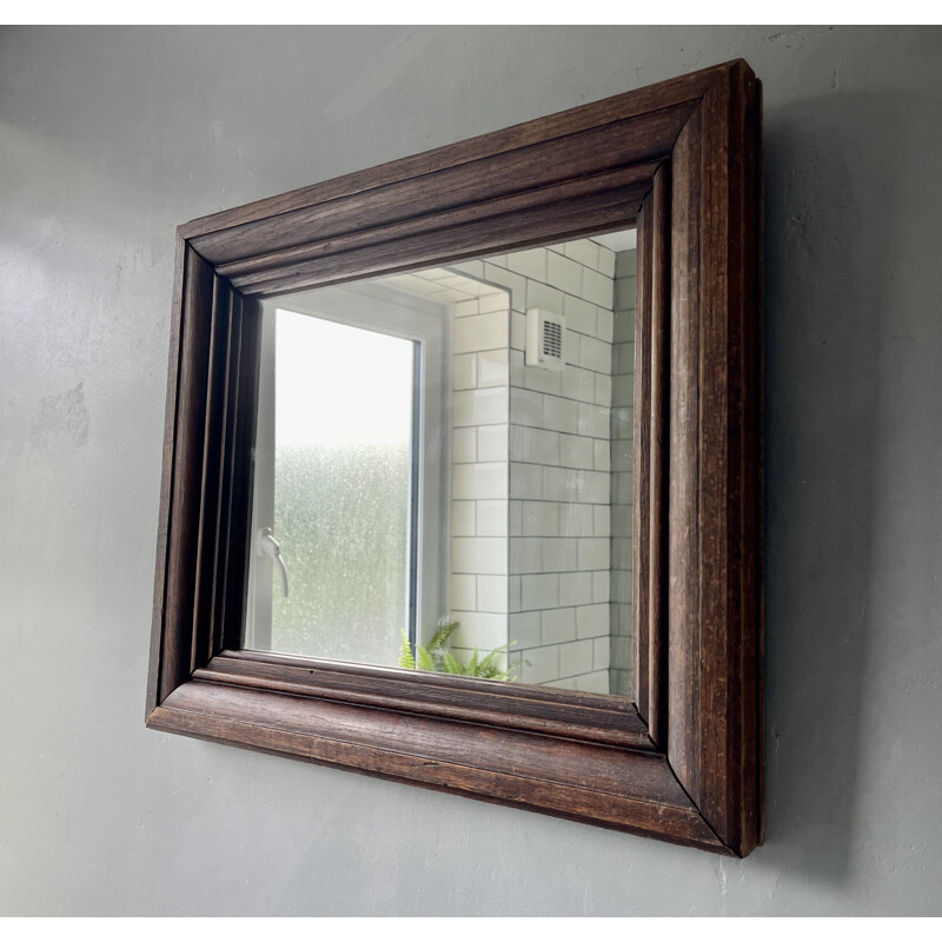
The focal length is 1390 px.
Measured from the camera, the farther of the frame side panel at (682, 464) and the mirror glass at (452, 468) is the mirror glass.
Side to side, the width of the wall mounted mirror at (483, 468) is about fifty-one centimetres.
